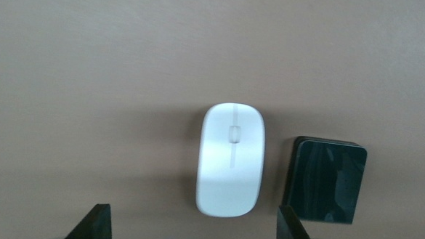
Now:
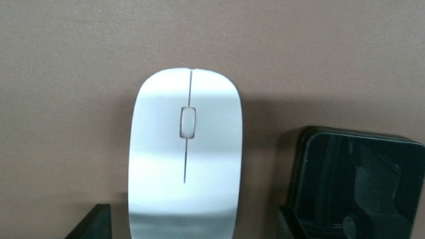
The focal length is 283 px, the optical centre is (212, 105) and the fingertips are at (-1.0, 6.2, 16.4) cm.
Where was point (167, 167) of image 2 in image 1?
[222, 159]
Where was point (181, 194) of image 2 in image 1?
[228, 174]
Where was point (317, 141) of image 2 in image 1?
[305, 144]
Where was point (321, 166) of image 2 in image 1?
[307, 159]
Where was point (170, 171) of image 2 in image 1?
[223, 161]
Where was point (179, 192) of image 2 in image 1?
[228, 173]
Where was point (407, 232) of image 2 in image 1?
[353, 207]
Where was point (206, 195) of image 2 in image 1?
[243, 175]
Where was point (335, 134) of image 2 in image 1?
[316, 141]
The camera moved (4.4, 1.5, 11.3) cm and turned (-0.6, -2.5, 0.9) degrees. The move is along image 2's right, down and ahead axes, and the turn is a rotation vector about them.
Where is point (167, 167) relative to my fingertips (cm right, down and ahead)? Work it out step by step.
In image 1: (222, 159)
Lens distortion: small
Corrected for the turn = (222, 159) rotated by (0.6, 2.5, -0.9) degrees = (235, 156)
Shift in x = 235 − 167 = 68 px
Pixels from centre = 235 − 212 = 23 px
Depth = (focal length × move right − pixels from centre × move ahead) / shift = (283 × 4.4 − 23 × 11.3) / 68 = (1245.2 − 259.9) / 68 = 985.3 / 68 = 14.5 cm
Right of the camera = (x − centre x) × depth / focal length = (167 − 212) × 14.5 / 283 = -2.3 cm
Down from the camera = (y − centre y) × depth / focal length = (167 − 105) × 14.5 / 283 = 3.2 cm
Offset = (right, down, depth) − fingertips = (-2.3, 3.2, 14.5) − (-1.0, 6.2, 16.4) = (-1.3, -3.0, -1.9) cm
Between the fingers? no
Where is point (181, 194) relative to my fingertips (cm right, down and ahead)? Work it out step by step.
In image 1: (228, 174)
Lens distortion: small
Corrected for the turn = (228, 174) rotated by (0.6, 2.5, -0.9) degrees = (241, 171)
Shift in x = 241 − 181 = 60 px
Pixels from centre = 241 − 212 = 29 px
Depth = (focal length × move right − pixels from centre × move ahead) / shift = (283 × 4.4 − 29 × 11.3) / 60 = (1245.2 − 327.7) / 60 = 917.5 / 60 = 15.3 cm
Right of the camera = (x − centre x) × depth / focal length = (181 − 212) × 15.3 / 283 = -1.7 cm
Down from the camera = (y − centre y) × depth / focal length = (194 − 105) × 15.3 / 283 = 4.8 cm
Offset = (right, down, depth) − fingertips = (-1.7, 4.8, 15.3) − (-1.0, 6.2, 16.4) = (-0.7, -1.4, -1.1) cm
Between the fingers? maybe
